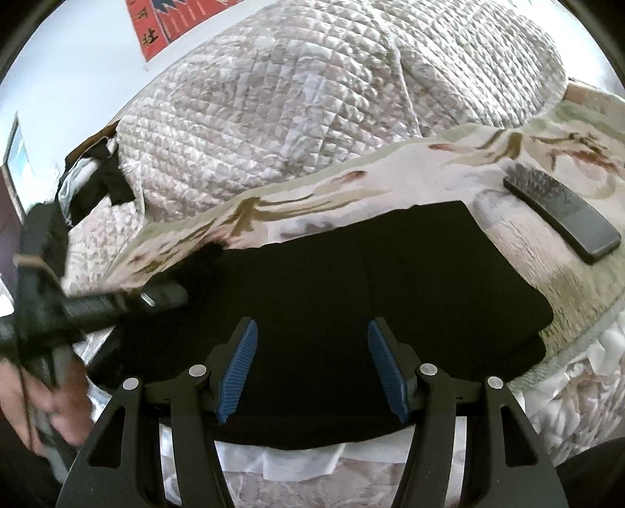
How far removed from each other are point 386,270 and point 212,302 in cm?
15.9

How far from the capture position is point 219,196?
0.57m

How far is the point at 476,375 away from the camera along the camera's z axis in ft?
0.31

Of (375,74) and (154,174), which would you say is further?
(154,174)

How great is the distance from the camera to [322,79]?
39.2 centimetres

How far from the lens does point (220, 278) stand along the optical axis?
0.790 ft

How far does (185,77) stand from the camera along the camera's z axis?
439 mm

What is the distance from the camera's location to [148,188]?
569mm

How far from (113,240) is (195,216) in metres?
0.26

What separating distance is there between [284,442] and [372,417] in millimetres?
53

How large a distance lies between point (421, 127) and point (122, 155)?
886mm

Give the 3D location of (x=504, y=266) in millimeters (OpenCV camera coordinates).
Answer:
(136, 3, 129)

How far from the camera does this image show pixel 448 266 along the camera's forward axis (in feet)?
0.50

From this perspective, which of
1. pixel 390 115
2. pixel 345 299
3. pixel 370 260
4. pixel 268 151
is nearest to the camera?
pixel 345 299

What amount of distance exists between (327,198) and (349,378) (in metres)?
0.28

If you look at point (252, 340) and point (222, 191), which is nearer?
point (252, 340)

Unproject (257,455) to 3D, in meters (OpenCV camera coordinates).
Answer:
(-0.034, 0.124, 0.115)

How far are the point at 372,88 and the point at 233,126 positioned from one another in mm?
340

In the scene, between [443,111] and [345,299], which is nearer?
[345,299]

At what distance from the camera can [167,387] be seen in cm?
6.7

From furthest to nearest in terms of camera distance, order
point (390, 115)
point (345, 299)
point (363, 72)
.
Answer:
point (390, 115) > point (363, 72) > point (345, 299)

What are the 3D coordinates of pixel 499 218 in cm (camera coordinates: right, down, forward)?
(17.5, -4.1, 17.0)

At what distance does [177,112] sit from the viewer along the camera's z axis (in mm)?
491
